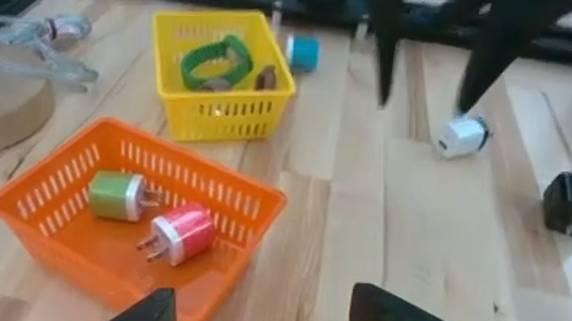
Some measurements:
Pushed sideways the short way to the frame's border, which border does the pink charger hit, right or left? left
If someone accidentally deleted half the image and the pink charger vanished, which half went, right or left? left
